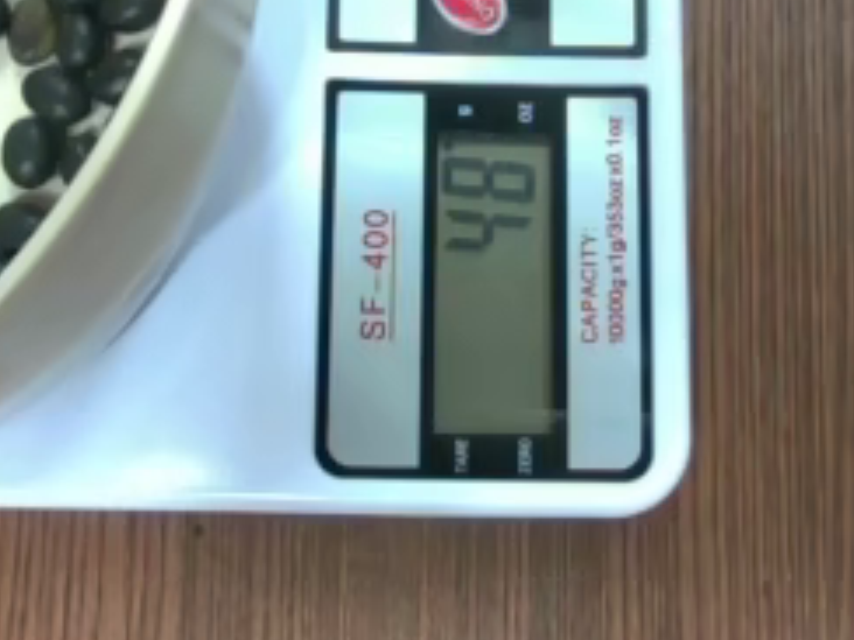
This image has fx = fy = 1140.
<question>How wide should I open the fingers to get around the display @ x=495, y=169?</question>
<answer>That'd be about 20 millimetres.</answer>
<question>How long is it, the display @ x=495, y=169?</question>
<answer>Maybe 52 millimetres.</answer>
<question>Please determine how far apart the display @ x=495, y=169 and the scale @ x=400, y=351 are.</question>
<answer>About 35 millimetres, straight-line.</answer>
